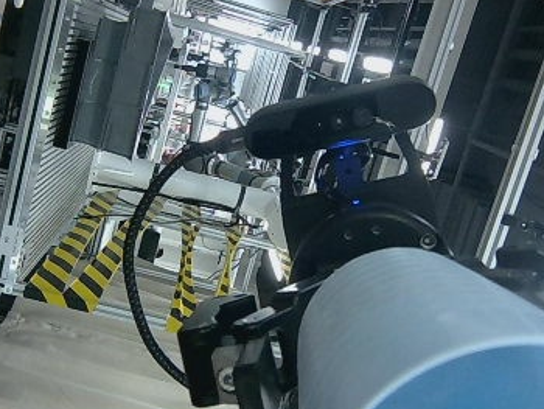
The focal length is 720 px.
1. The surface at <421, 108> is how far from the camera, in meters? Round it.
0.32 meters
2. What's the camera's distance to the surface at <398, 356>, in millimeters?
139 millimeters
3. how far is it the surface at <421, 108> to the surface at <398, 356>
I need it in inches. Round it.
8 inches
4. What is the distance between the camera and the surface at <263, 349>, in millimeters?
243 millimeters
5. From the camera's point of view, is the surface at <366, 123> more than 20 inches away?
no
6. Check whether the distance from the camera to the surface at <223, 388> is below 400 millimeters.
yes
